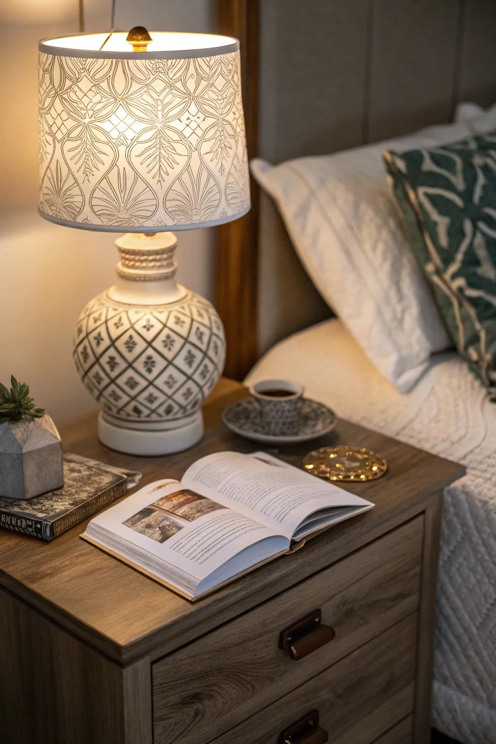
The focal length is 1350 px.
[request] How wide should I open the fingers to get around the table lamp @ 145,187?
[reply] 26cm.
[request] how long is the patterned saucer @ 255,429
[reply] 16cm.
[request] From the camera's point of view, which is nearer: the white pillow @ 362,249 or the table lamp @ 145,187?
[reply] The table lamp.
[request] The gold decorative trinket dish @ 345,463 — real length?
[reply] 11cm.
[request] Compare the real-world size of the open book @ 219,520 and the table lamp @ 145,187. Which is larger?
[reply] The table lamp.
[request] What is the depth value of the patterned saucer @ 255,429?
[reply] 191cm.
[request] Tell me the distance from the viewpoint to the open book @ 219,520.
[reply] 162cm.
